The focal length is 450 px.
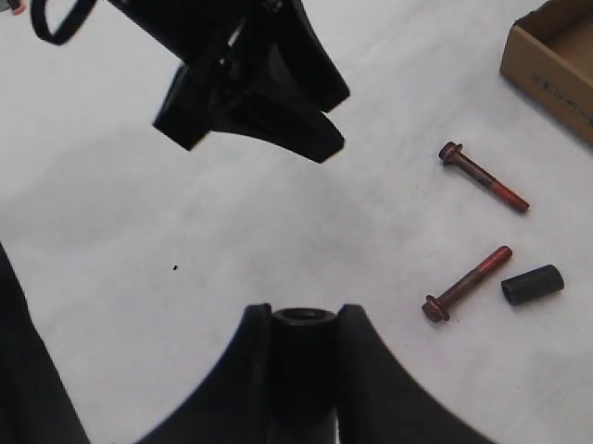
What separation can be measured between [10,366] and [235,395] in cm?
39.4

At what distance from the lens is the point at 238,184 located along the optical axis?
15.63 inches

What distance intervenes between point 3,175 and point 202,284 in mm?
262

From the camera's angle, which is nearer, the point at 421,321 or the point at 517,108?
the point at 421,321

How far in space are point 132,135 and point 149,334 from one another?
0.20 m

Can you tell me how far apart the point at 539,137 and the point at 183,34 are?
0.913 feet

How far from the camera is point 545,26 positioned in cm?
35.9

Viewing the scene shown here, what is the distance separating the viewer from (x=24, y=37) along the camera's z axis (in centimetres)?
55.1

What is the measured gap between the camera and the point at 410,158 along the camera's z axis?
369 mm

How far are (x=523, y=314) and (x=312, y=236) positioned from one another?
0.16m

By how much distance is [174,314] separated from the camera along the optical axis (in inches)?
14.21

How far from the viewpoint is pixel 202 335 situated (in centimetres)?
34.9

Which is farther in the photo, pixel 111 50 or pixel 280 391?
pixel 111 50

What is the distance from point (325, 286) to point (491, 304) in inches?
4.54

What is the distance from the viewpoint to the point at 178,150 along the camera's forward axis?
0.43 metres

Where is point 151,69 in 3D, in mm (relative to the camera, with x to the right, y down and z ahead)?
(-157, -141, 479)

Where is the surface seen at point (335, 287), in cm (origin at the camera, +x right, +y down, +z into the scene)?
(2.6, 6.3, 34.0)

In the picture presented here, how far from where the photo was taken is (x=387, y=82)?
0.40 metres

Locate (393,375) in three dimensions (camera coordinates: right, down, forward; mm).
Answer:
(16, 30, 79)

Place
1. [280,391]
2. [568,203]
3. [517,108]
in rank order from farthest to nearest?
[517,108] > [568,203] > [280,391]

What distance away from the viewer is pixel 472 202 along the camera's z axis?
343 millimetres

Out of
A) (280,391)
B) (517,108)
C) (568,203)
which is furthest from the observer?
(517,108)

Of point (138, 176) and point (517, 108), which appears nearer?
point (517, 108)
